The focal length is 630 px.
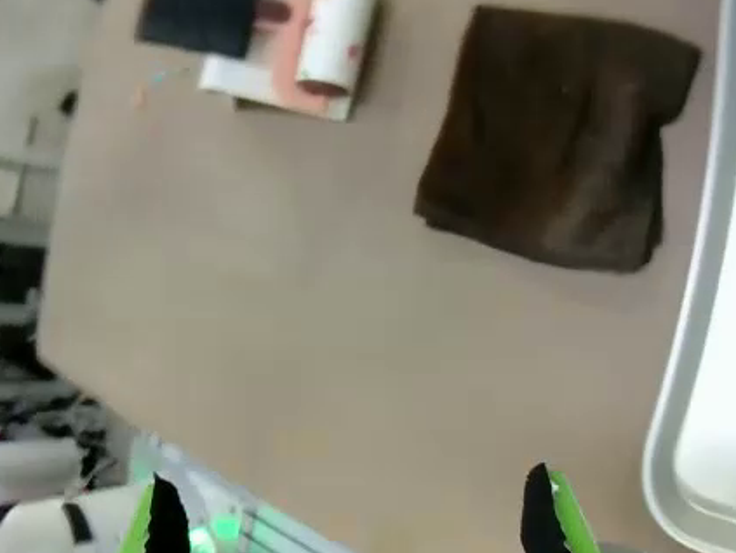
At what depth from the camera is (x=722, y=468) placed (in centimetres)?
31.5

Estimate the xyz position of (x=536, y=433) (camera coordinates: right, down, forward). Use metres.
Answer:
(0.109, 0.100, 0.390)

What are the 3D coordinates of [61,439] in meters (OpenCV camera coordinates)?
(-1.119, 0.592, 2.092)

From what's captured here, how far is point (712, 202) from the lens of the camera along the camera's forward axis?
31.5 centimetres

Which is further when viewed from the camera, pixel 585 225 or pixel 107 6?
pixel 107 6

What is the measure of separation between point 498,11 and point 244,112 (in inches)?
10.23

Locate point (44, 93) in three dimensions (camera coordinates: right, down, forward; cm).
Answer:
(-155.1, -90.8, 271.8)

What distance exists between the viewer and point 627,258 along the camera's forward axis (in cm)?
35.2

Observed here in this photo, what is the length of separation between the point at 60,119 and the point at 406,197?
8.673 ft

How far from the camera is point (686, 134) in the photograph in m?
0.35

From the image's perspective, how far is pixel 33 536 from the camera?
0.57m

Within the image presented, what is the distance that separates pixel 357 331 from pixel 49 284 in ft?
1.66

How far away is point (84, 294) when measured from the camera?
71.4 cm

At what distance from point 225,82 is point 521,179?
0.24 meters

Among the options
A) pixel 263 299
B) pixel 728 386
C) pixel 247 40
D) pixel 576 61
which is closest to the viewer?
pixel 728 386

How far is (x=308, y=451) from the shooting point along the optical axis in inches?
19.49

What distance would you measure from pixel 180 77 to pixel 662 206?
0.50m

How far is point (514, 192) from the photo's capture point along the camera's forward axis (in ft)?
1.32

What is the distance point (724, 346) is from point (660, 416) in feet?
0.19

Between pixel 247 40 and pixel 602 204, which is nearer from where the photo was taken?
pixel 602 204

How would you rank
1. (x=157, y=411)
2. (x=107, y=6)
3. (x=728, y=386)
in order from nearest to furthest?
1. (x=728, y=386)
2. (x=157, y=411)
3. (x=107, y=6)

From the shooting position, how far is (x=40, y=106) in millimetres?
2720

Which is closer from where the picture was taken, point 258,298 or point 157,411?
point 258,298
